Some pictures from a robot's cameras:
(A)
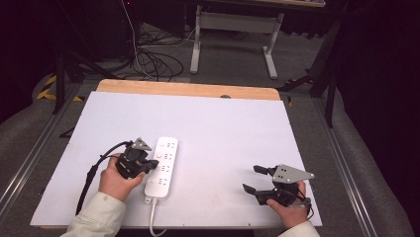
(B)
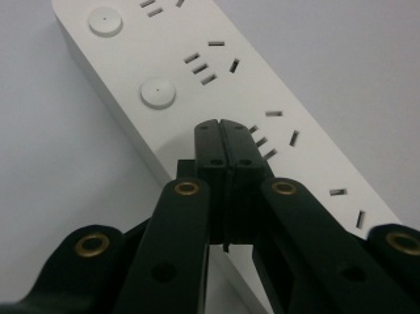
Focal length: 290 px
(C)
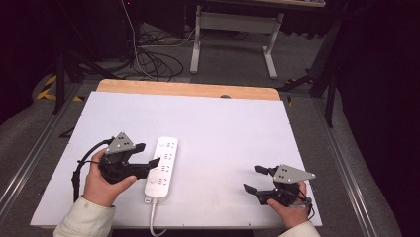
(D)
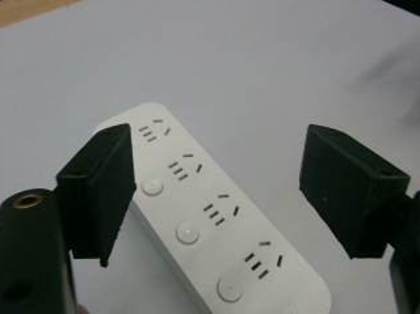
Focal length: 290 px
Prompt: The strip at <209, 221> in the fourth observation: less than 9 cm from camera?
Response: no

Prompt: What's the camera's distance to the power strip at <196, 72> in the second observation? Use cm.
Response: 12.9 cm

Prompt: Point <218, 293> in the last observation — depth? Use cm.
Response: 16.8 cm

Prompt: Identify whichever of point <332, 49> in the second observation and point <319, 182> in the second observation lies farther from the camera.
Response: point <332, 49> in the second observation

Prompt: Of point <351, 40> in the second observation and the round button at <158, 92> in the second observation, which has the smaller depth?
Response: the round button at <158, 92> in the second observation

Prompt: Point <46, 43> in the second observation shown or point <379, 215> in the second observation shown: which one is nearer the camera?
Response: point <379, 215> in the second observation shown

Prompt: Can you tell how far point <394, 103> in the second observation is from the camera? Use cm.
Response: 17.7 cm

